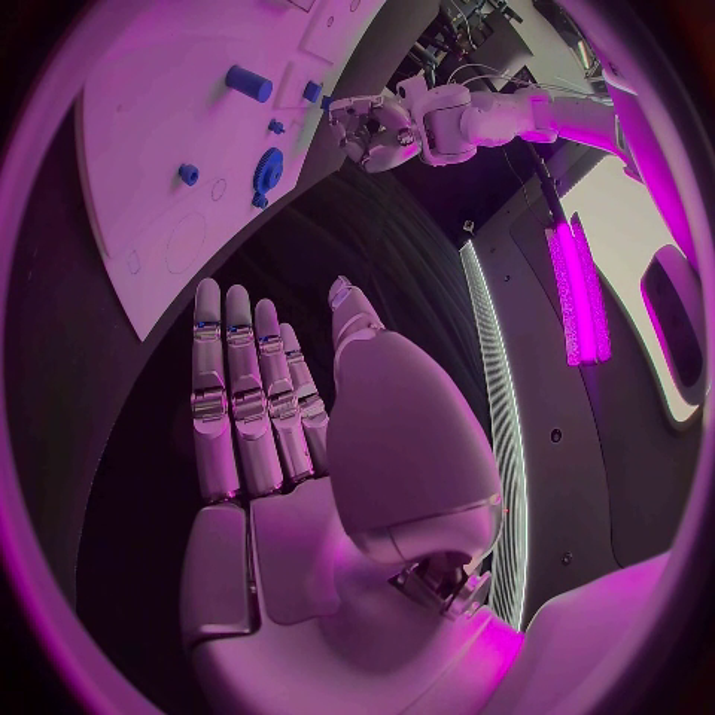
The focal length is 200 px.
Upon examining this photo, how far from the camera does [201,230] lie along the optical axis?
8.45 inches

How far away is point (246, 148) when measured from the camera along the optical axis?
0.199m

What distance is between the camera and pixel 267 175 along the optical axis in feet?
0.915
